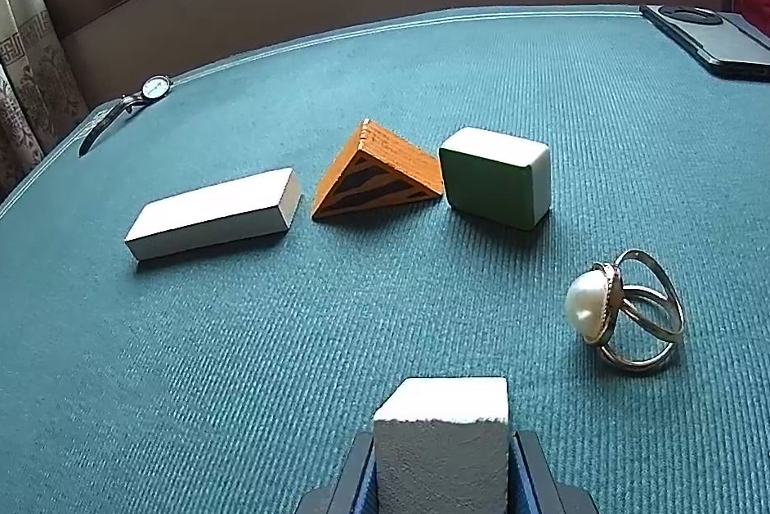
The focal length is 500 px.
Considering only width, is the green-and-white block seen at x=497, y=187 too wide to pass between fingers opened to 1 inch? True or false?
=> true
Consider the white bar seen at x=215, y=224. Is the orange wedge seen at x=378, y=171 to its right or its left in the image?
=> right
To bring the green-and-white block seen at x=497, y=187 to the black phone seen at x=722, y=44, is the motion to the right or to the left in the image?
=> right
Would carrying the black phone seen at x=722, y=44 to the orange wedge seen at x=378, y=171 move it farther from the camera or closer to the camera?
=> closer
Would getting the green-and-white block seen at x=497, y=187 to the black phone seen at x=722, y=44 involve moving it closer to the camera or farther from the camera?
=> farther
